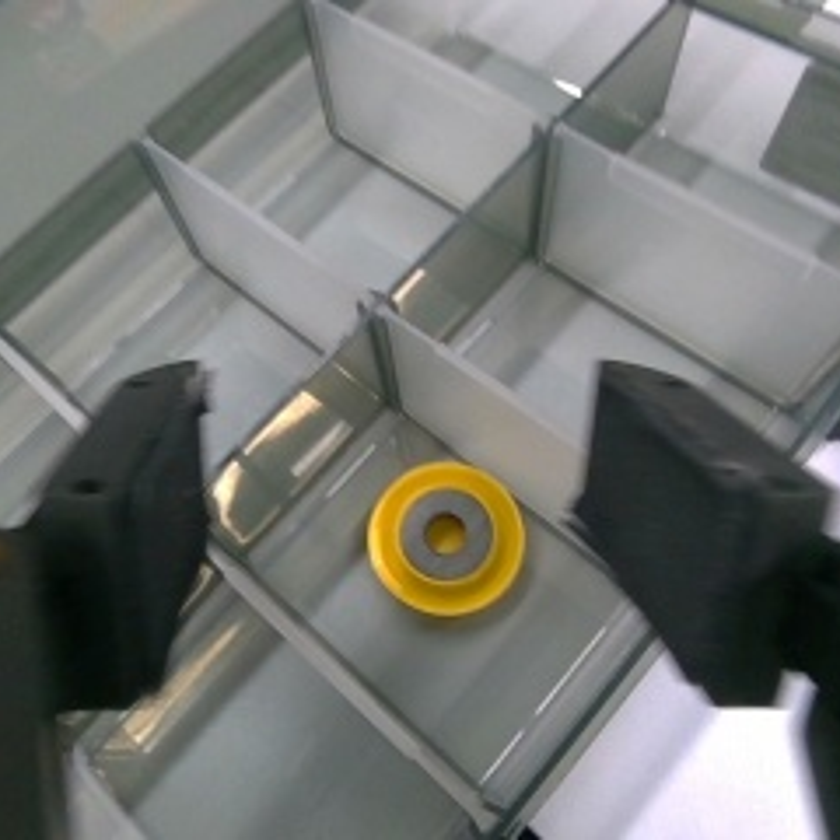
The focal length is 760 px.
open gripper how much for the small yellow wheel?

0.029 m

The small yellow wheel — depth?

0.148 m

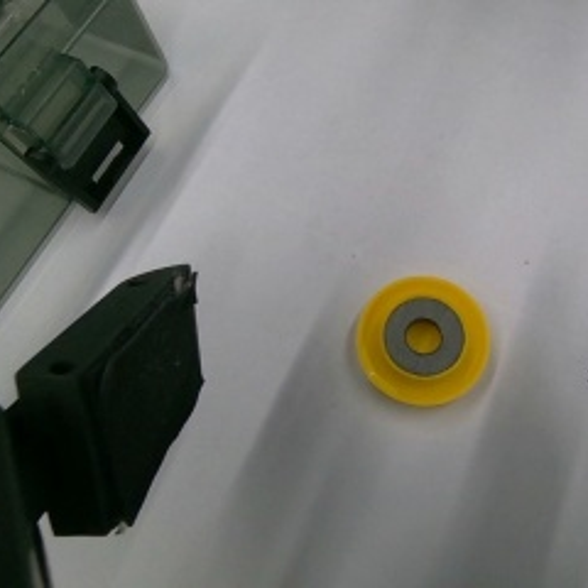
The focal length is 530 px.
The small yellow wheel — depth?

0.119 m

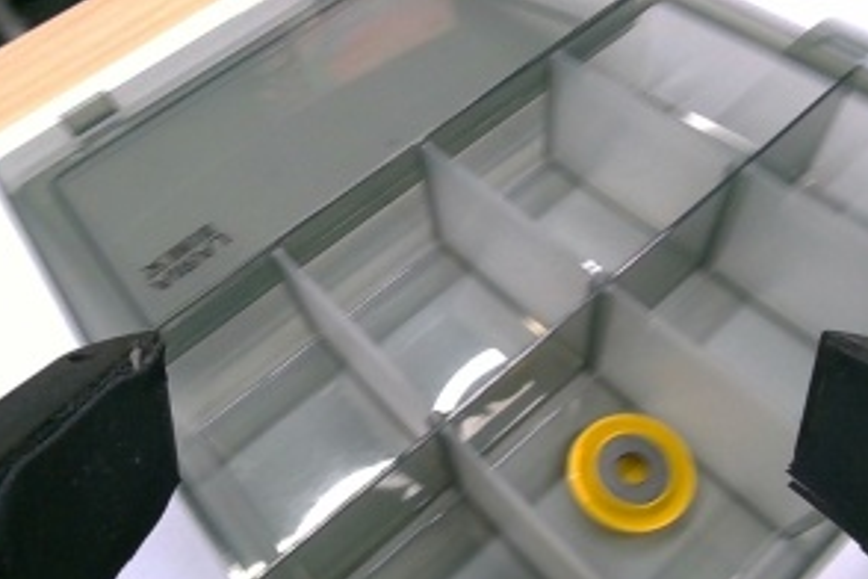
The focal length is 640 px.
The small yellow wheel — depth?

0.159 m

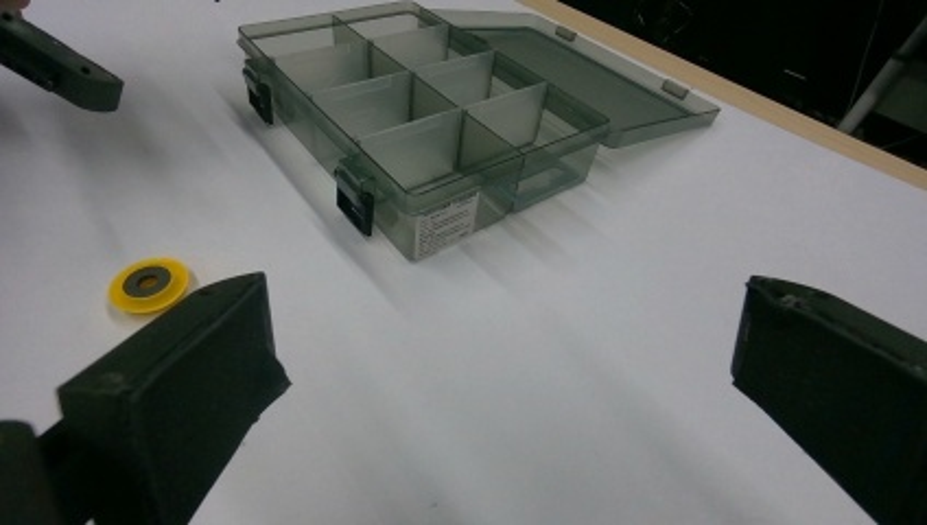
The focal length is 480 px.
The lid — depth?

0.353 m

